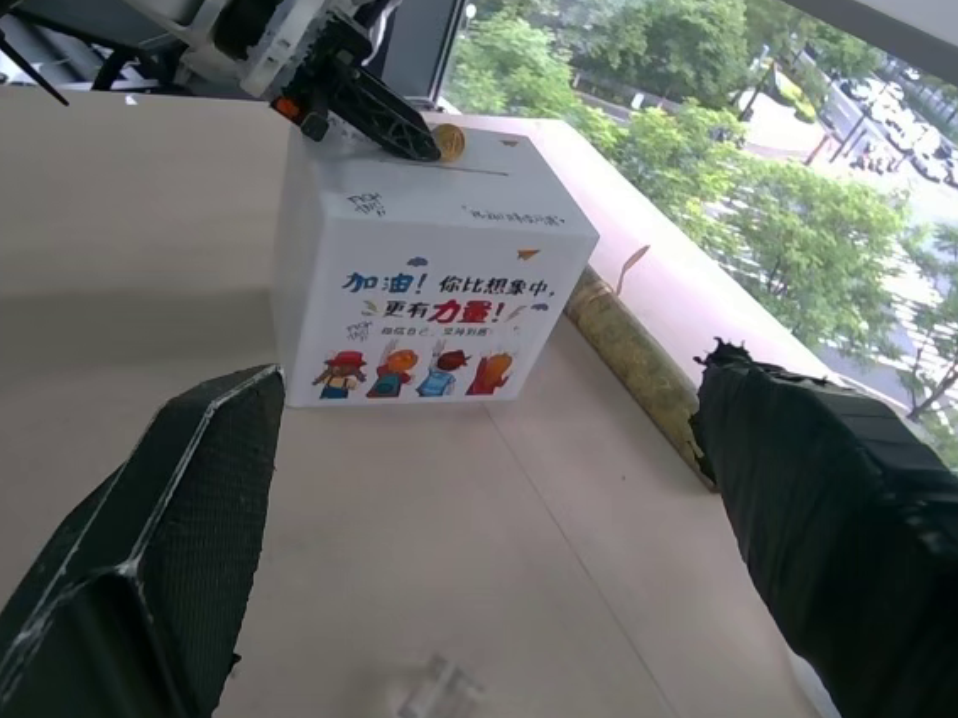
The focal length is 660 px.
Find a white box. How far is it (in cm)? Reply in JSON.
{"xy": [426, 277], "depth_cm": 42.4}
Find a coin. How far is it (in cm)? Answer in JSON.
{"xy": [448, 137], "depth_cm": 45.3}
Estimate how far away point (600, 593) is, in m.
0.403
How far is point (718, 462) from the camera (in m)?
0.096
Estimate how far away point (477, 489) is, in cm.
43.9
